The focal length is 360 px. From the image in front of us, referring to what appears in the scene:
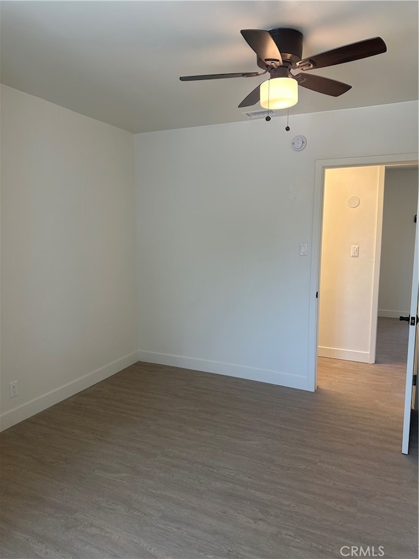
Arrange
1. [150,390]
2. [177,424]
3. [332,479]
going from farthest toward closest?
1. [150,390]
2. [177,424]
3. [332,479]

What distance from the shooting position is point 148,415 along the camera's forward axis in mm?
3055

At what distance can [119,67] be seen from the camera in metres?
2.32

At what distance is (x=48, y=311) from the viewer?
312 cm

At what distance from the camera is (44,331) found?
309 cm

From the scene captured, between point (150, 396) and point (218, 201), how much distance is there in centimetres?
204

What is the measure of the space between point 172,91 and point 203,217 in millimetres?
1365

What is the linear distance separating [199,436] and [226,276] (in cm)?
163

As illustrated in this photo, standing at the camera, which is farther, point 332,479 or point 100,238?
point 100,238

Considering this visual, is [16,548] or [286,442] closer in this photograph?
[16,548]

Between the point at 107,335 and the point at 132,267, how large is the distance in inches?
33.1

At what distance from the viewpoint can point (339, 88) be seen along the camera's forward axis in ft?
6.64

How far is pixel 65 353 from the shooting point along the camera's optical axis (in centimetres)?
332

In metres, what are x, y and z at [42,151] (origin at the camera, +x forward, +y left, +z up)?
(2.99, 1.38, 1.06)

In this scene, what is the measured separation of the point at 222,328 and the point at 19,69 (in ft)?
9.15

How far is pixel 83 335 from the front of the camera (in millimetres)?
3520

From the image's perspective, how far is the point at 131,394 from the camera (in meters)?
3.46

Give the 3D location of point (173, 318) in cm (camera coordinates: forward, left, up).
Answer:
(414, 41, -44)

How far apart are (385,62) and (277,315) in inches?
87.2

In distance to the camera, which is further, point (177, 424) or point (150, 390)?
point (150, 390)

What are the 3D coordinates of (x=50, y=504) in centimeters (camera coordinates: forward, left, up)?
(205, 90, -127)

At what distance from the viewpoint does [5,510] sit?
6.57 ft

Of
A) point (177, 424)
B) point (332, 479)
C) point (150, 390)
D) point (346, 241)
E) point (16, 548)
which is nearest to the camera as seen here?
point (16, 548)
